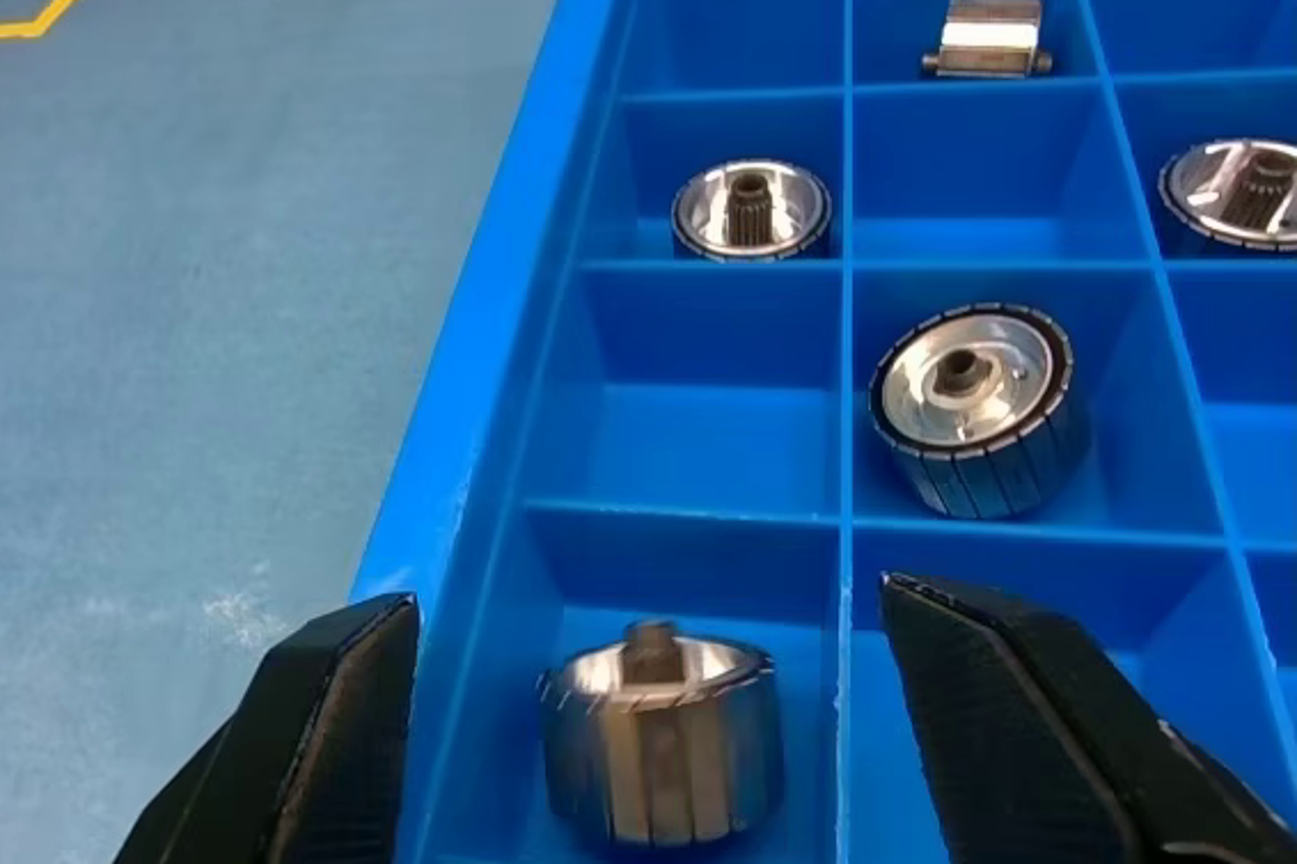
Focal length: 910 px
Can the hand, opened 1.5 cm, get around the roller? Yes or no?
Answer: No.
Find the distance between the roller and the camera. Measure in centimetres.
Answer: 13.3 cm.
